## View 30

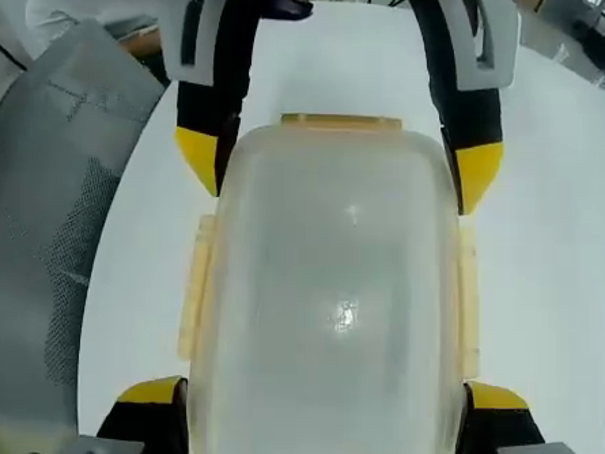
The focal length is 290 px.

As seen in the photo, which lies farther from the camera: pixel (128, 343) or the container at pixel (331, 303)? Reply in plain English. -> Comparing pixel (128, 343) with the container at pixel (331, 303), the object at greater depth is pixel (128, 343).
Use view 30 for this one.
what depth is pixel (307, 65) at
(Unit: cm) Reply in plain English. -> The camera is separated from pixel (307, 65) by 31.8 centimetres.
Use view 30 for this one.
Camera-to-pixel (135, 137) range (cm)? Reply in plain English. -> Looking through the camera, pixel (135, 137) is about 30.2 centimetres away.
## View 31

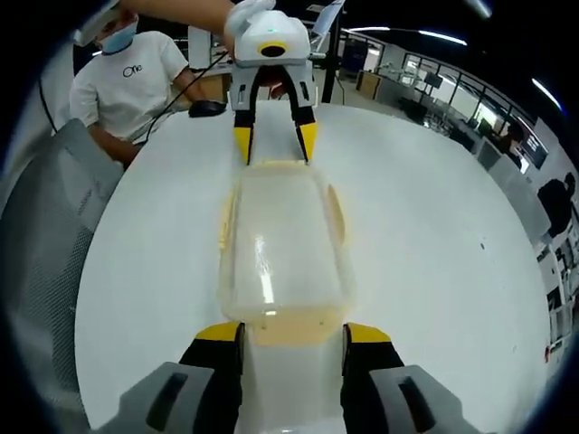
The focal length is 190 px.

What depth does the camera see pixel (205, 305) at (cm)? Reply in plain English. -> Seen from the camera, pixel (205, 305) lies at a depth of 13.6 centimetres.
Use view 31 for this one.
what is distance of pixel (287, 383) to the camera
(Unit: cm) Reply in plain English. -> Pixel (287, 383) has a depth from the camera of 10.7 centimetres.
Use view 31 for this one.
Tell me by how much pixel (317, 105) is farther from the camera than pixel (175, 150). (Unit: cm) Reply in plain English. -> From the camera, pixel (317, 105) is more distant than pixel (175, 150) by 16.9 centimetres.
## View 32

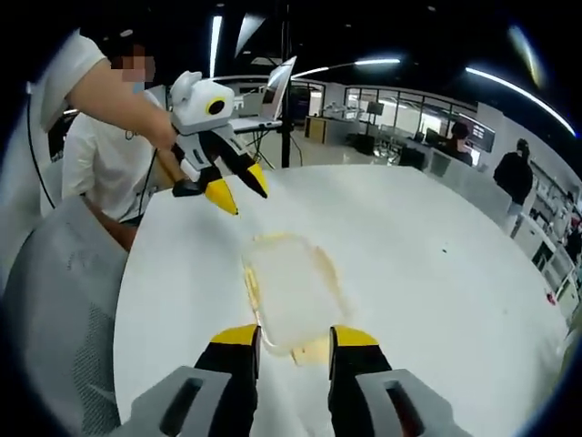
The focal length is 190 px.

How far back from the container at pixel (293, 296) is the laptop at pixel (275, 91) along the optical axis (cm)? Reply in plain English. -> Seen from the camera, the laptop at pixel (275, 91) lies further off than the container at pixel (293, 296) by about 30.5 centimetres.
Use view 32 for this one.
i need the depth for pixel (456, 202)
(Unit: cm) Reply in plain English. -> The distance from the camera to pixel (456, 202) comes out to 55.9 centimetres.
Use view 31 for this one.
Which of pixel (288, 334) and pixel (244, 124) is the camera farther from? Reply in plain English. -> In terms of distance to the camera, between pixel (288, 334) and pixel (244, 124) the larger belongs to pixel (244, 124).
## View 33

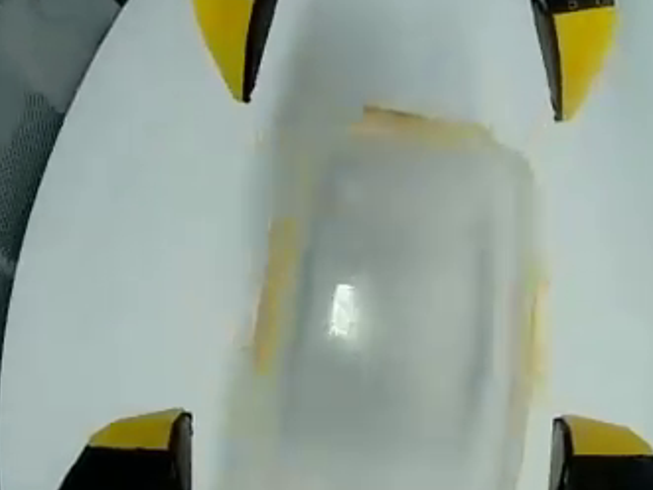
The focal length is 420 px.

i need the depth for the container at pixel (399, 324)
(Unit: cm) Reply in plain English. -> The z-distance from the camera to the container at pixel (399, 324) is 22.7 centimetres.
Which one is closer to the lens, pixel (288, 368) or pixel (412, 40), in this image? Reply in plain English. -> Between pixel (288, 368) and pixel (412, 40), the one closer to the camera is pixel (288, 368).
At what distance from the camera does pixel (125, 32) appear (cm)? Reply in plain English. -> Pixel (125, 32) lies at roughly 29.3 centimetres from the camera.
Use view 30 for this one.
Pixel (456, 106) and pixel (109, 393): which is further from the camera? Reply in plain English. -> Between pixel (456, 106) and pixel (109, 393), the object deeper in the scene is pixel (109, 393).
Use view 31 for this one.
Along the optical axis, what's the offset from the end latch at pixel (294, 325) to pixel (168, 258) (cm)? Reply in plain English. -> The extra depth of pixel (168, 258) over the end latch at pixel (294, 325) is 2.3 centimetres.
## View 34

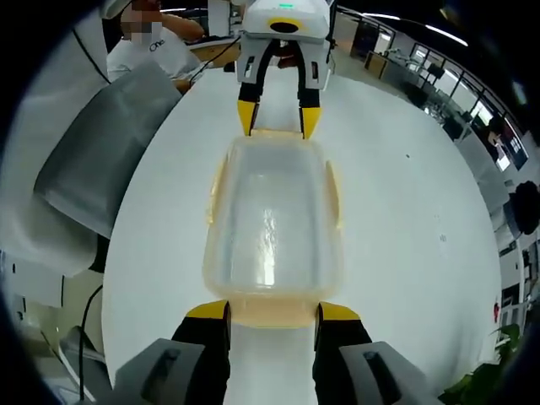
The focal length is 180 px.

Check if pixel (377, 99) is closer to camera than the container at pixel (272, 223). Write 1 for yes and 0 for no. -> 0
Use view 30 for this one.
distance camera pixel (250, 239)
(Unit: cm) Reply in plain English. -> The camera is separated from pixel (250, 239) by 18.1 centimetres.
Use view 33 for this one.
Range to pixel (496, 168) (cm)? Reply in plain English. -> Measured from the camera, pixel (496, 168) is 25.1 centimetres away.
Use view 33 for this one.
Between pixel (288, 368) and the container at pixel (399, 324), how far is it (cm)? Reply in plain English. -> The container at pixel (399, 324) and pixel (288, 368) sit about 6.6 centimetres from each other.
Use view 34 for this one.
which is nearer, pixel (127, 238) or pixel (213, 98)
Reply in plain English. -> In the comparison between pixel (127, 238) and pixel (213, 98), the closer to the camera is pixel (127, 238).
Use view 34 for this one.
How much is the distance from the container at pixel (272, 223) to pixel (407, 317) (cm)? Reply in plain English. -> Between the container at pixel (272, 223) and pixel (407, 317), the distance is 24.6 centimetres.
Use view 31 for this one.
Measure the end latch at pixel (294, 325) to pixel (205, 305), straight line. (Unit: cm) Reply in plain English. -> The distance of the end latch at pixel (294, 325) from pixel (205, 305) is about 7.3 centimetres.
